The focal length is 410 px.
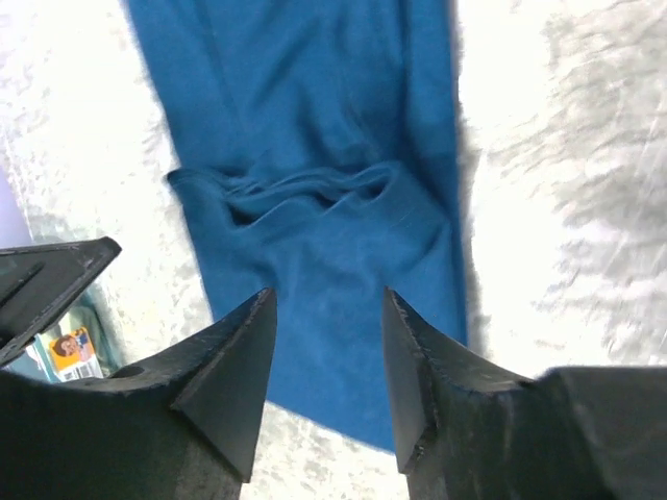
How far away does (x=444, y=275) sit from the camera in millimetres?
210

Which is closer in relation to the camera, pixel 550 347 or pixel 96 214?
pixel 550 347

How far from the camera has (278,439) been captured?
383 mm

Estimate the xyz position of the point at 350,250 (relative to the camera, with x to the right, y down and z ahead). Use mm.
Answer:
(5, 2, 238)

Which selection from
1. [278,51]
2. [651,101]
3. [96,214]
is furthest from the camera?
[96,214]

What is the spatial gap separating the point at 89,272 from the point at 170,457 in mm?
236

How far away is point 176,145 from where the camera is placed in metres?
0.31

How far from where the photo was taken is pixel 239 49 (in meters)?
0.24

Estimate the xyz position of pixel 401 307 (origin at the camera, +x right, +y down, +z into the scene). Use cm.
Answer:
(1.8, 1.8, 12.1)

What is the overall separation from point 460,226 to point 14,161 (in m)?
0.65

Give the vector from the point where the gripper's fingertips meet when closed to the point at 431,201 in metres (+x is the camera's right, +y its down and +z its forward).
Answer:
(0.050, -0.041, 0.053)

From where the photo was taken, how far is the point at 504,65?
0.17 metres

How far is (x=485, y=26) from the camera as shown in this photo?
0.17 m

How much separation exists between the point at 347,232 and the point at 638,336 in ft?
0.48

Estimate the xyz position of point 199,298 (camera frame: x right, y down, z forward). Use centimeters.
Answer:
(-13.4, 4.7, 38.4)

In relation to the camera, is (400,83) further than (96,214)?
No

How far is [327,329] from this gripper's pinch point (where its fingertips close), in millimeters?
123

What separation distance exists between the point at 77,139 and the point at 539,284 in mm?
460

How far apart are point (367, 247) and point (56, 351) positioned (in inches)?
19.47

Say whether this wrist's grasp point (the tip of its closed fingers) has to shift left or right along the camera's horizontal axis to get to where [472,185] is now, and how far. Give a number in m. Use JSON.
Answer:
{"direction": "right", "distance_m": 0.067}

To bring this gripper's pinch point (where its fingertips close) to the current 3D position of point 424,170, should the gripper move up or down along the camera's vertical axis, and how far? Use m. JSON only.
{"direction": "up", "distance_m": 0.057}

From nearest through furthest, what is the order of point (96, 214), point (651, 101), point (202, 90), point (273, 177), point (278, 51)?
point (651, 101)
point (278, 51)
point (273, 177)
point (202, 90)
point (96, 214)

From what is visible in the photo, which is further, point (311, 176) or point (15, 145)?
point (15, 145)

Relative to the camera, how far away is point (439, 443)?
0.05 m

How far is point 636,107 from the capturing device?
149 mm

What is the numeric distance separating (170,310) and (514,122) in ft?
1.24

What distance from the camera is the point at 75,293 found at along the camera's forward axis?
25.6 cm
